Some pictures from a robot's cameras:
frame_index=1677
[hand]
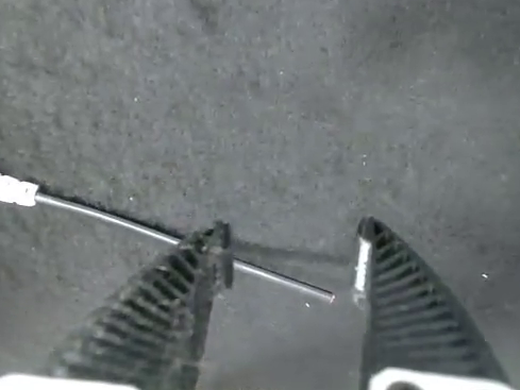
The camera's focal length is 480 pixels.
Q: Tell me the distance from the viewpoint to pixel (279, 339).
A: 0.243 m
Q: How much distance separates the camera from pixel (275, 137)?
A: 0.183 m
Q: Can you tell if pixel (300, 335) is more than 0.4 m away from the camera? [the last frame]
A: nope
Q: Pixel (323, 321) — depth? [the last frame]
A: 0.234 m
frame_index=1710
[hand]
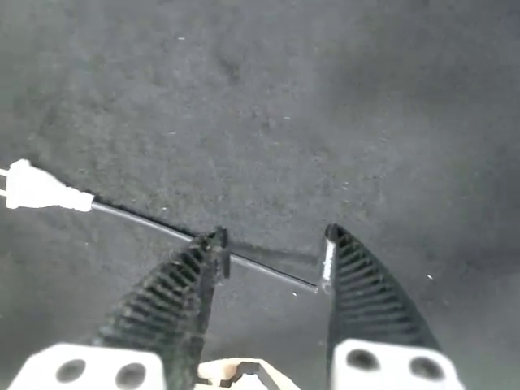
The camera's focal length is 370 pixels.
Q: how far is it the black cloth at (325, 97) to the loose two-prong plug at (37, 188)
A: 0.155 m
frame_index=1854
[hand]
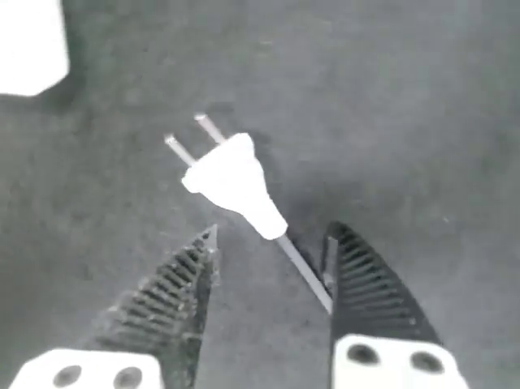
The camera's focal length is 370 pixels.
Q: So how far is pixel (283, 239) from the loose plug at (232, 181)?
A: 0.035 m
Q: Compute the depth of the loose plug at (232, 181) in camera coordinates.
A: 0.127 m
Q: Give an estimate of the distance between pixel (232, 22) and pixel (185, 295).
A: 0.079 m
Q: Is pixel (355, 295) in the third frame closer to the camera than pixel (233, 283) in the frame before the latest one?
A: yep
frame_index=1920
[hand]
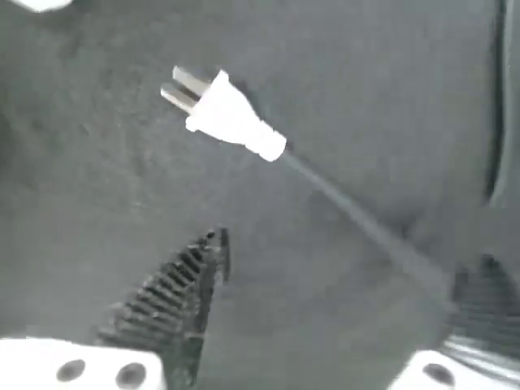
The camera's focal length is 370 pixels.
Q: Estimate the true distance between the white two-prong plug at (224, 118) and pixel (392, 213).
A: 0.092 m
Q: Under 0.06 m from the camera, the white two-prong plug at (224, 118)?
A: nope
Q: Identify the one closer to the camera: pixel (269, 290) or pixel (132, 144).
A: pixel (132, 144)
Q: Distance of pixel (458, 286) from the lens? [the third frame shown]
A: 0.154 m
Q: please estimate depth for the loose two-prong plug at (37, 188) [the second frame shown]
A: 0.196 m
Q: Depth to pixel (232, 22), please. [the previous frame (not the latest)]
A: 0.109 m
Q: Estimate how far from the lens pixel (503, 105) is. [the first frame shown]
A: 0.170 m
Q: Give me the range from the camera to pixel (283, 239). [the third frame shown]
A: 0.146 m
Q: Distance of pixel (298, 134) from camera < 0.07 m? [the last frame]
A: nope
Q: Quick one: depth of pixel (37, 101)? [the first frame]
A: 0.182 m
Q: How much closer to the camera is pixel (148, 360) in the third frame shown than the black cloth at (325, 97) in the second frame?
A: 0.091 m
